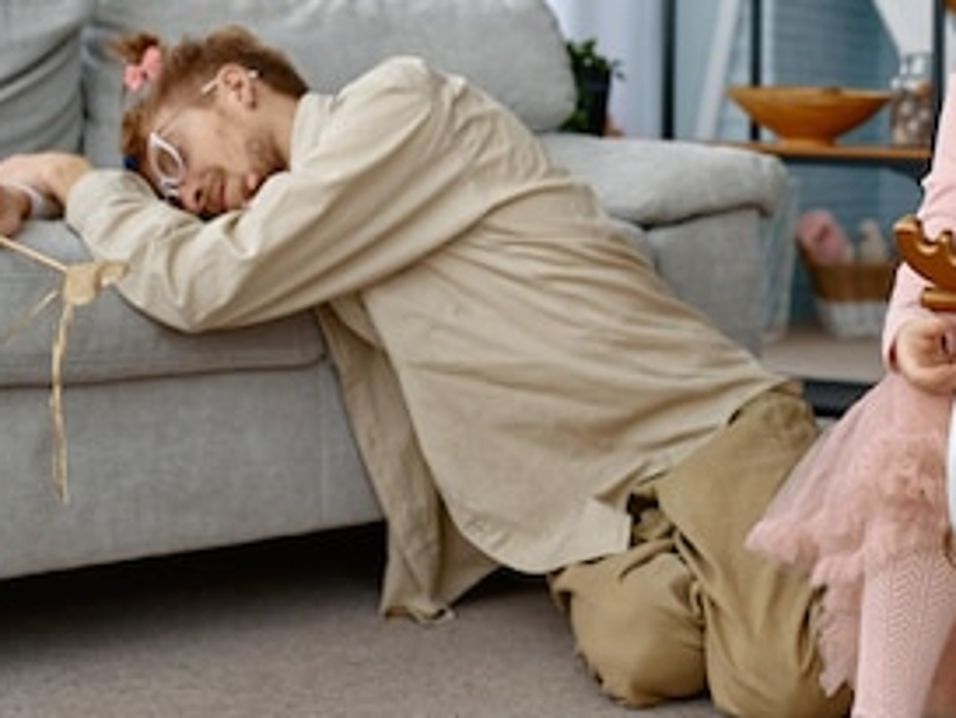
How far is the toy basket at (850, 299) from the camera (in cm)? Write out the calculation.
Opposite edges: (804, 269), (896, 269)
True size ~ 24.4 cm
Size in pixels = 896 - 804 = 92 px
Focal length ~ 2210 px
Depth = focal length * true size / size in pixels = 2210 * 24.4 / 92 = 586.1 cm
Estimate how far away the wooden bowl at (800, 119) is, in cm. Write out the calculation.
Opposite edges: (730, 98), (889, 103)
True size ~ 29.9 cm
Size in pixels = sqrt((889 - 730)**2 + (103 - 98)**2) = 159 px
Depth = focal length * true size / size in pixels = 2210 * 29.9 / 159 = 415.6 cm
